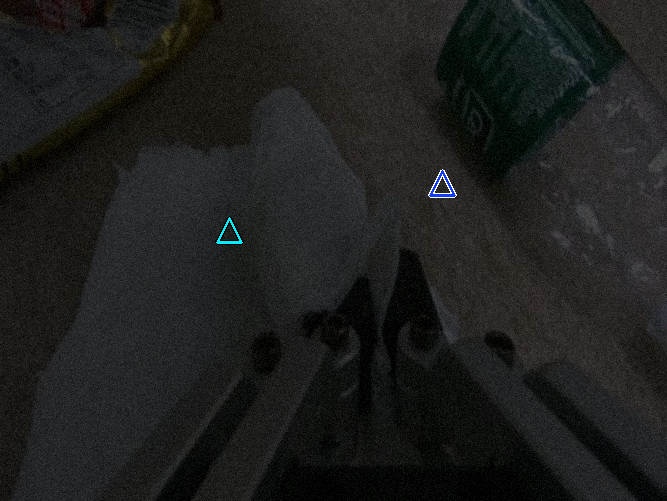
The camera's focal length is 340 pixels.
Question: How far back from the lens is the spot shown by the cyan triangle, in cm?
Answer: 13.2 centimetres

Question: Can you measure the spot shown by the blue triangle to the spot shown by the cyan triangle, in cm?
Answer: 9.9 centimetres

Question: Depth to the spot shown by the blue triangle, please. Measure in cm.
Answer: 16.1 centimetres

